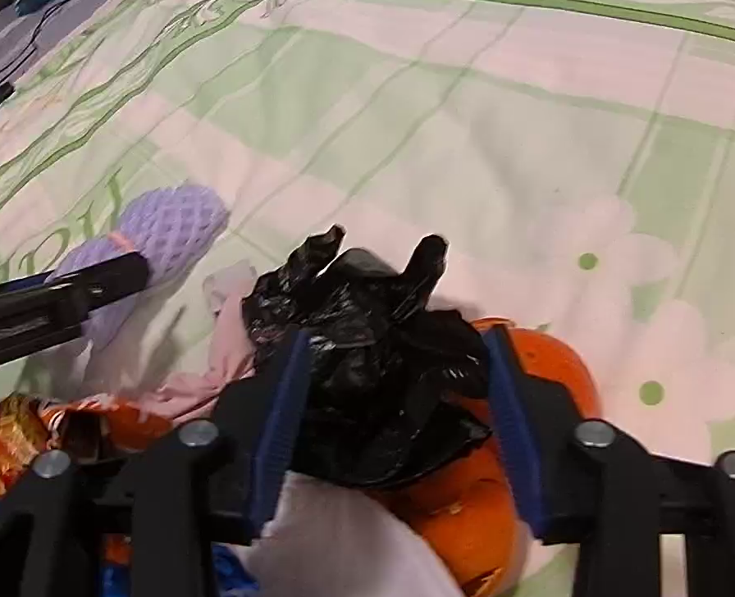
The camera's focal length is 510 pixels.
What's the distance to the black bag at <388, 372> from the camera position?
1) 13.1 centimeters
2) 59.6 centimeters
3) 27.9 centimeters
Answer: 1
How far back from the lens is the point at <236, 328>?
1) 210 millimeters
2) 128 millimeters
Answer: 1
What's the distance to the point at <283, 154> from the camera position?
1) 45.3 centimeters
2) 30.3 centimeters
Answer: 2
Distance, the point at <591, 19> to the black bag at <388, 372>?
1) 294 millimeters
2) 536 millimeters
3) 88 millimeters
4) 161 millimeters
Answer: 1
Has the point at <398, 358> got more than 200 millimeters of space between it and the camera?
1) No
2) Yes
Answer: 1
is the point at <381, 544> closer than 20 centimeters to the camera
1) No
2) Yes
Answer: 2
